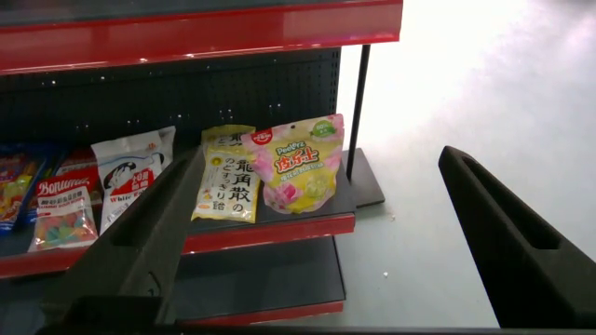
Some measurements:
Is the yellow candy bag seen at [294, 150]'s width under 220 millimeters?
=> yes
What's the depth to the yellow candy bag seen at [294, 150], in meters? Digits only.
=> 0.532
